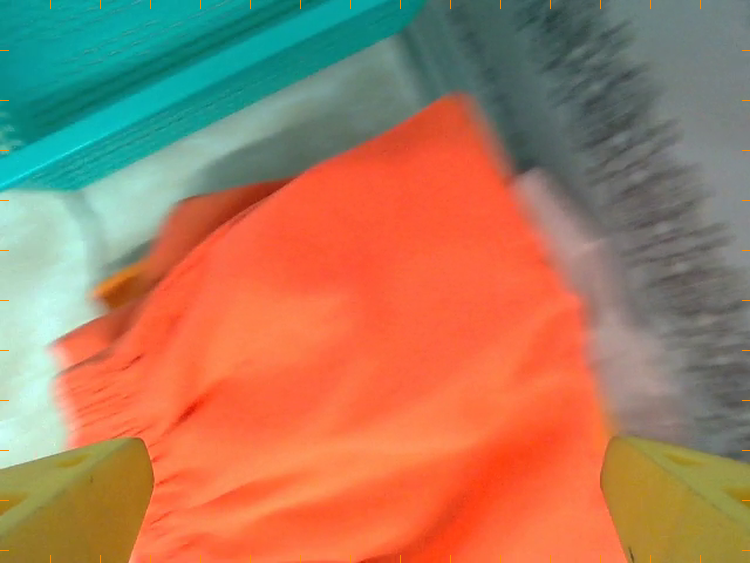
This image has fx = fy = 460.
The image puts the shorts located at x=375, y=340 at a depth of 8.2 in.
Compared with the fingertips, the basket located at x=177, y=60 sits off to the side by 5.5 in to the left.
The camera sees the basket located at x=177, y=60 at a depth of 12.8 in.
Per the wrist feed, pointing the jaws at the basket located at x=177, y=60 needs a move up.
